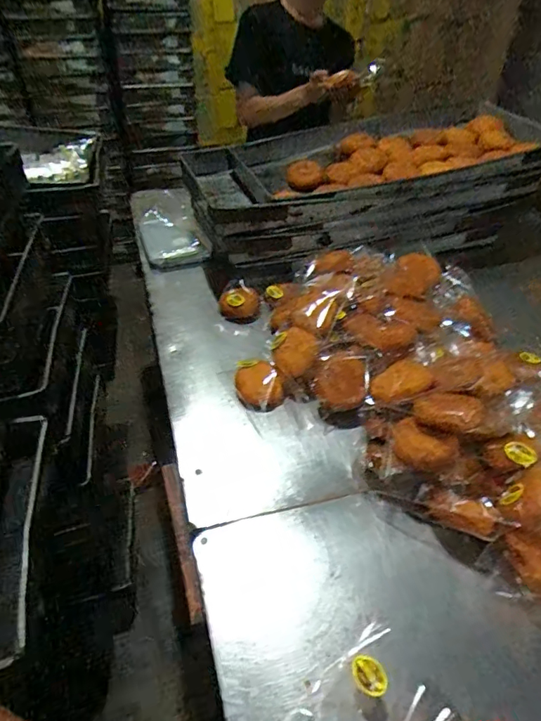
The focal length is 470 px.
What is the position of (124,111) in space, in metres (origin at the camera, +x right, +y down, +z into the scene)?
(-0.671, -1.146, 2.139)

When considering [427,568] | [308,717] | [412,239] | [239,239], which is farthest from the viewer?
[412,239]

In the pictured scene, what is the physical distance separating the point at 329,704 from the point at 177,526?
0.987 ft

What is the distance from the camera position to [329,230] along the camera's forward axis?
1.115m

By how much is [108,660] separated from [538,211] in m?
2.109

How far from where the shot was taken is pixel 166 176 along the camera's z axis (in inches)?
88.04

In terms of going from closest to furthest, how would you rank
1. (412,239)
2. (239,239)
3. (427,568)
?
(427,568), (239,239), (412,239)

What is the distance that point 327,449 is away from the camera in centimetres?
78.4

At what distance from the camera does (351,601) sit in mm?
611

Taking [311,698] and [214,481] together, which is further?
[214,481]

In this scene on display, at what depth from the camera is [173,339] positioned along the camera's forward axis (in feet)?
3.243

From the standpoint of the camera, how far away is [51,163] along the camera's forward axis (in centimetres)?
97.4

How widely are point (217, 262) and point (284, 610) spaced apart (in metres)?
0.789

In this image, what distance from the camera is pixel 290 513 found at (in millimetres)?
700

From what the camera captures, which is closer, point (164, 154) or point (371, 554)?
point (371, 554)

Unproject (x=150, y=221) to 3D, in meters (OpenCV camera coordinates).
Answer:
(-0.321, -0.372, 1.254)

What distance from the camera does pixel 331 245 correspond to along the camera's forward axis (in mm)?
1140

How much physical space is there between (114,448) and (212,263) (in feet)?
1.757

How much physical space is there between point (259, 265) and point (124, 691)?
3.501 ft

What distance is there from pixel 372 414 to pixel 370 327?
0.182 metres

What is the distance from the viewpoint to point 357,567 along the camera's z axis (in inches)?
25.27

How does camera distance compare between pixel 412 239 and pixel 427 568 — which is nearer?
pixel 427 568

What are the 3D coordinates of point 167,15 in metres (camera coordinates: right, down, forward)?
(-0.393, -1.317, 1.773)
